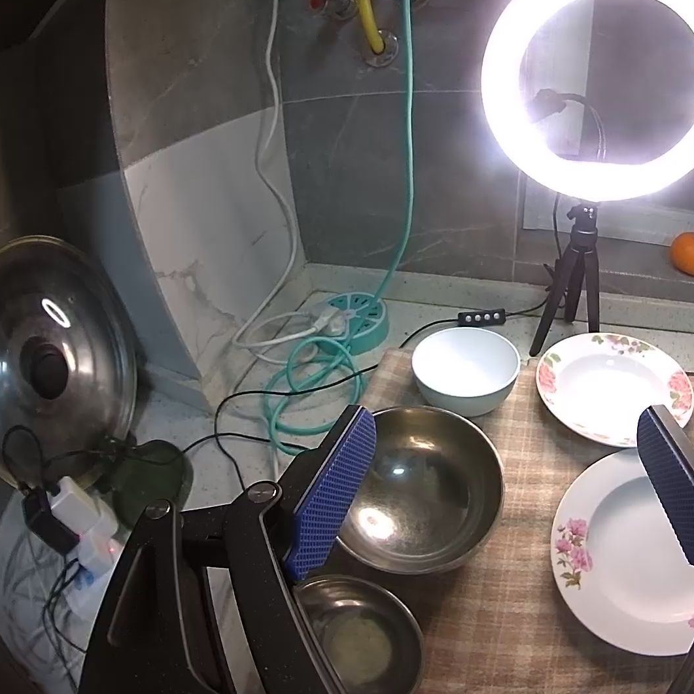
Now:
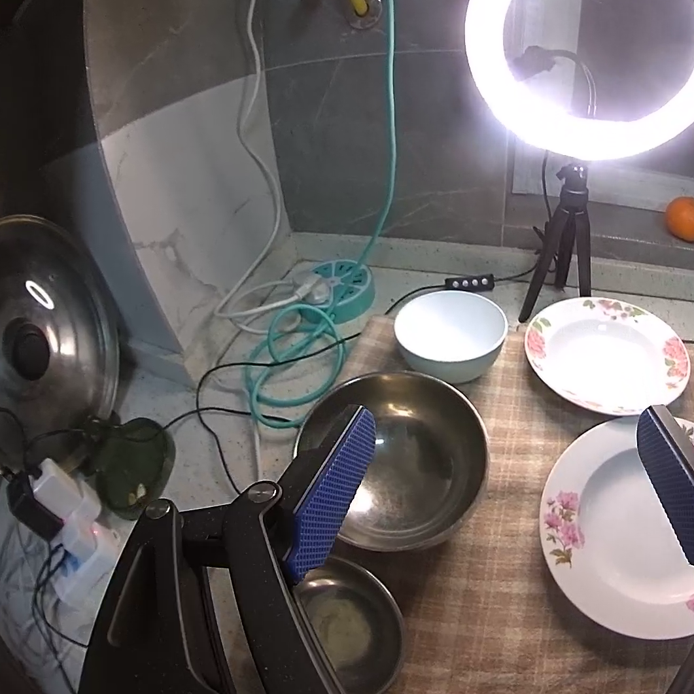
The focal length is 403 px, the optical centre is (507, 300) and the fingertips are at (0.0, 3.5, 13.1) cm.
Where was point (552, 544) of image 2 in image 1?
[562, 567]
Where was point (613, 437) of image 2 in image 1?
[620, 468]
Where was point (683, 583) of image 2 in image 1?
[686, 603]
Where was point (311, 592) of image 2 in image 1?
[335, 611]
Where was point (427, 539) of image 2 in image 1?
[445, 564]
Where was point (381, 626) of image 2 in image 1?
[400, 644]
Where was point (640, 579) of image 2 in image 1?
[644, 600]
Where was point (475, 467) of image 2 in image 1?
[490, 496]
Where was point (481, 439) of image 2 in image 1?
[495, 470]
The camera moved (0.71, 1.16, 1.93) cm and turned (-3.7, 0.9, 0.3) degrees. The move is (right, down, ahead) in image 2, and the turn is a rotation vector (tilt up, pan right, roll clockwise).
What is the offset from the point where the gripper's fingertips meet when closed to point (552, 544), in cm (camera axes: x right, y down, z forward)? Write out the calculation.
Match in image 1: (562, 567)
Lens distortion: too large to triangulate
Depth ≈ 25.2 cm
Right of the camera ≈ 3.3 cm
Down from the camera ≈ 17.6 cm
Offset = (right, down, depth) - fingertips = (3.3, 17.6, 25.2) - (0.0, 3.5, 13.1) = (3.3, 14.1, 12.1) cm
Between the fingers? no
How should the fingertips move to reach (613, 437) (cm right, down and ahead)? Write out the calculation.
Match in image 1: (620, 468)
Lens distortion: too large to triangulate
Depth ≈ 32.8 cm
Right of the camera ≈ 9.2 cm
Down from the camera ≈ 11.9 cm
Offset = (right, down, depth) - fingertips = (9.2, 11.9, 32.8) - (0.0, 3.5, 13.1) = (9.2, 8.4, 19.7) cm
Between the fingers? no
